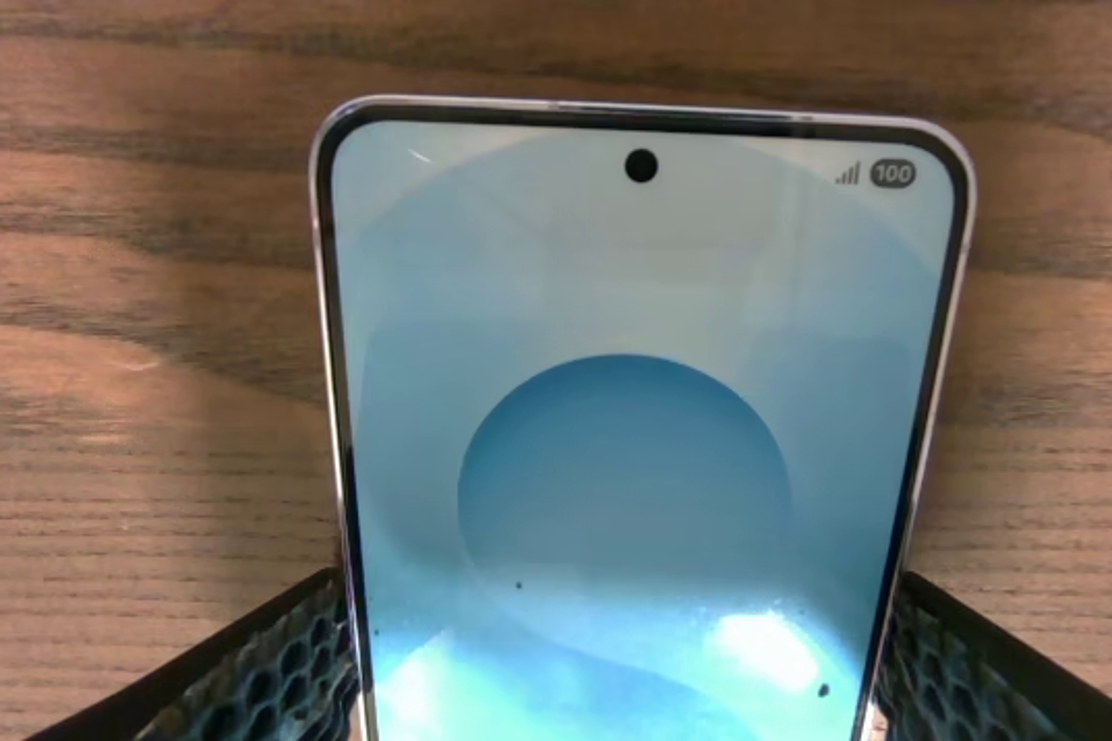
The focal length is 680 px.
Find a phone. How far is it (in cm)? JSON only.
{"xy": [640, 282], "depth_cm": 7.4}
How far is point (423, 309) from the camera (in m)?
0.07
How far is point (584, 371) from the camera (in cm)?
7.7
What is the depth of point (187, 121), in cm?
7.7
